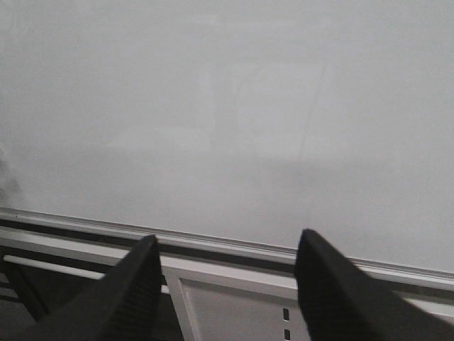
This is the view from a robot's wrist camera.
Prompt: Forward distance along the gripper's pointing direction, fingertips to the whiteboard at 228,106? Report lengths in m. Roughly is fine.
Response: 0.21 m.

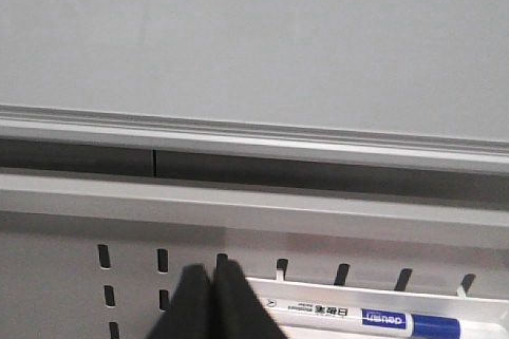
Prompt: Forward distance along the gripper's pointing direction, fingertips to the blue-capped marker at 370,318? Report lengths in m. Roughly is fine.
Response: 0.18 m.

